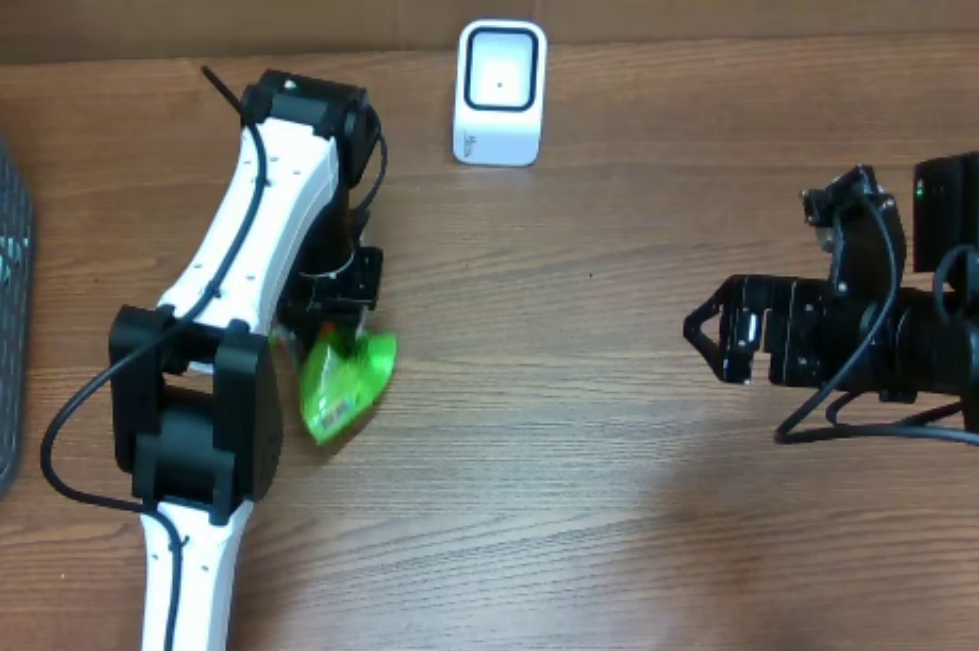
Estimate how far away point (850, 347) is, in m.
0.564
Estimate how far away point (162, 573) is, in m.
0.631
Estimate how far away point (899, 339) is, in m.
0.531
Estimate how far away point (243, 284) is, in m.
0.587
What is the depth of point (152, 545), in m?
0.628
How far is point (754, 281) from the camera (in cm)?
59.4
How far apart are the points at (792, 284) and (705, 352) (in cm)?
8.0
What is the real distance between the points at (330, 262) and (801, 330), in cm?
36.6
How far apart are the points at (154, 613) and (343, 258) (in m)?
0.317
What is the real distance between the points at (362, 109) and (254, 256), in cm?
16.7
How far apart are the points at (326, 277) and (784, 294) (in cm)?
36.4
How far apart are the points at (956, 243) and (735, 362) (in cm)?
14.3
